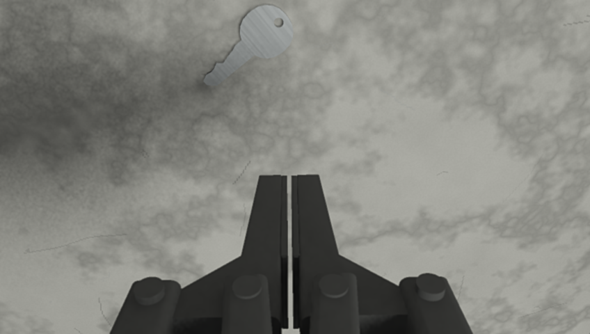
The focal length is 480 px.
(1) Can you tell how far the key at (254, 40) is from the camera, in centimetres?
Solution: The depth is 19.6 centimetres.
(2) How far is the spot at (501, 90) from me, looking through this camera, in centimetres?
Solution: Approximately 22.2 centimetres.
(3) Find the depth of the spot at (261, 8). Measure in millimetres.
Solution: I'd estimate 190 millimetres.
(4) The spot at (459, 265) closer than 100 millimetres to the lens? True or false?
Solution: false
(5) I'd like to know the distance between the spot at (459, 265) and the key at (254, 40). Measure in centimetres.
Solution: I'd say 17.9 centimetres.
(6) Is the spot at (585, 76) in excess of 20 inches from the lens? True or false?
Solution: false
